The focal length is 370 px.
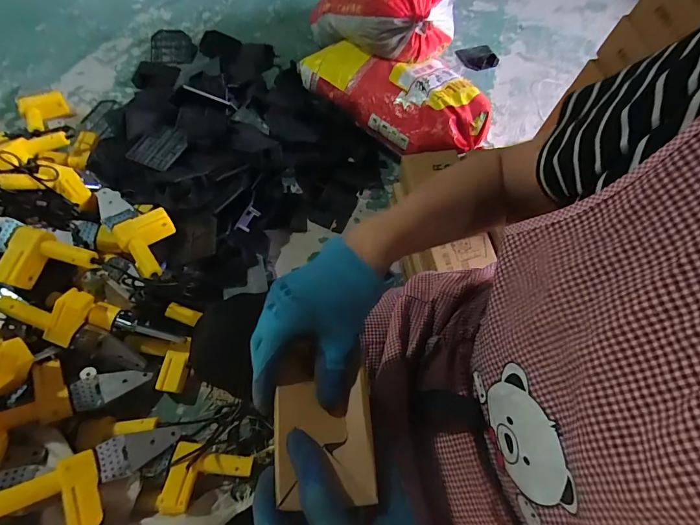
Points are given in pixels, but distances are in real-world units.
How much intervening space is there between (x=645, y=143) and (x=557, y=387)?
0.556ft

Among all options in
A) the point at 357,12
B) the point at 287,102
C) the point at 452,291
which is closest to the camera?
the point at 452,291

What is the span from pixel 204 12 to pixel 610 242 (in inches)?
63.00

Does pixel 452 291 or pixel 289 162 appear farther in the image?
pixel 289 162

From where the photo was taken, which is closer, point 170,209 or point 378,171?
point 170,209

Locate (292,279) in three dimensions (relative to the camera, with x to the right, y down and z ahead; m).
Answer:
(-0.046, 0.014, 0.292)

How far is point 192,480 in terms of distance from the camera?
25.85 inches

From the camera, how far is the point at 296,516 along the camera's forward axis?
0.25m

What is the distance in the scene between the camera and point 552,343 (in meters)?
0.26

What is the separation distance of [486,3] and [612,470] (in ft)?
5.43

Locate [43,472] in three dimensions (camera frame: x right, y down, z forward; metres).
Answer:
(-0.503, 0.346, 0.604)

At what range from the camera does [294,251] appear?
950 mm

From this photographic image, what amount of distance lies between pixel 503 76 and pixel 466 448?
129.6cm

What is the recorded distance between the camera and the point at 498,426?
30.2cm

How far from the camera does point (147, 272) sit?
782 mm

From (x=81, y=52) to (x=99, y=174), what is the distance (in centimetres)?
61.5

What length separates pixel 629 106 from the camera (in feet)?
0.81

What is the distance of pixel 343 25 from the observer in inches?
40.69

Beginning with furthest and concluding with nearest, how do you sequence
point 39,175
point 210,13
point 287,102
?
point 210,13 → point 287,102 → point 39,175

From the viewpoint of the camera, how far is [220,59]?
1.18 meters

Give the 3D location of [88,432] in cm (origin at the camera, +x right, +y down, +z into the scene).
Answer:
(-50.8, 33.1, 71.4)

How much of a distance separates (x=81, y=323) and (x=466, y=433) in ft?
2.43
